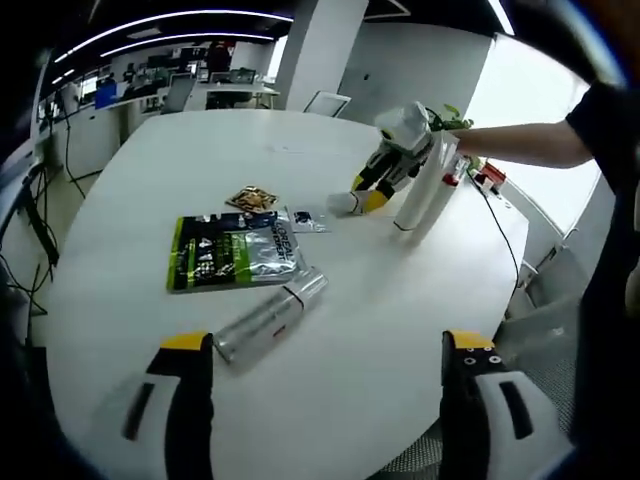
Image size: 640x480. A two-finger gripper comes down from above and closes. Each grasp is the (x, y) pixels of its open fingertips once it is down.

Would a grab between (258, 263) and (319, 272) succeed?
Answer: No

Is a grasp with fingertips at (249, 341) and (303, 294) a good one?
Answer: No

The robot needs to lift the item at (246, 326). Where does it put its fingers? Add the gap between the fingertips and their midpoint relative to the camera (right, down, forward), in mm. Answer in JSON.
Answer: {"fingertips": [[259, 299], [296, 335]], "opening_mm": 50, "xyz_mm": [-44, 73, 184]}

